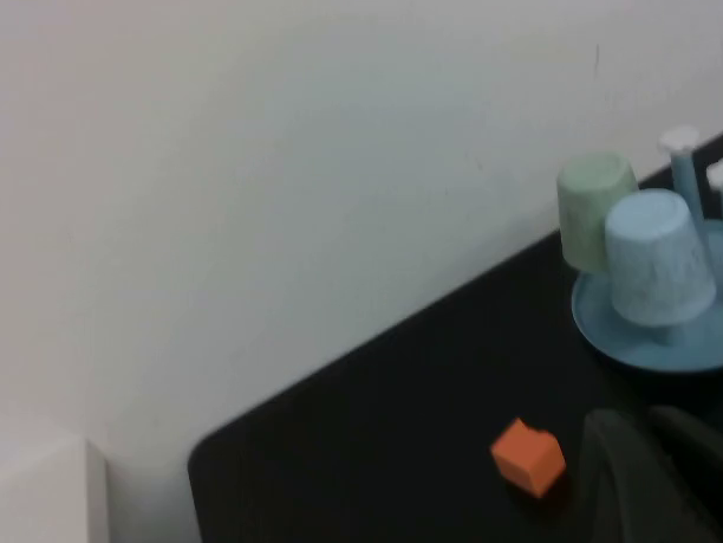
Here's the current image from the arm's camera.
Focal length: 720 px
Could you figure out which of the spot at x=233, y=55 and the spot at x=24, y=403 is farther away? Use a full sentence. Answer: Comparing the spot at x=24, y=403 and the spot at x=233, y=55, the more distant object is the spot at x=24, y=403.
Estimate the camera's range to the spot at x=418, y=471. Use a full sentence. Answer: The scene depth at the spot at x=418, y=471 is 63.7 cm.
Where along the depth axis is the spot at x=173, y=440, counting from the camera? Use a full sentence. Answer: The scene depth at the spot at x=173, y=440 is 78.5 cm.
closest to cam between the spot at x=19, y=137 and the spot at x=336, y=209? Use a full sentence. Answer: Of the two, the spot at x=19, y=137 and the spot at x=336, y=209, the one nearest the camera is the spot at x=19, y=137.
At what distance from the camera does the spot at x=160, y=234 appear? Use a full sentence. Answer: Relative to the camera, the spot at x=160, y=234 sits at a depth of 66.7 cm.
